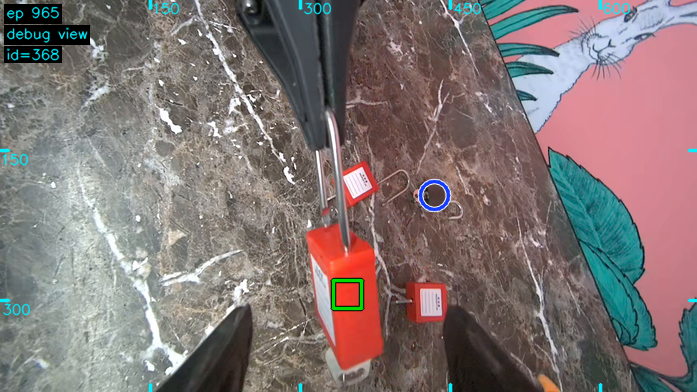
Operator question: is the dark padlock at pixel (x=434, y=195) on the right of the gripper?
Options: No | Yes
Yes
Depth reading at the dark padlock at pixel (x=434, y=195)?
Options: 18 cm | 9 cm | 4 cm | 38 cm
38 cm
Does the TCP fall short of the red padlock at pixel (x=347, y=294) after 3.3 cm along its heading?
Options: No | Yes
No
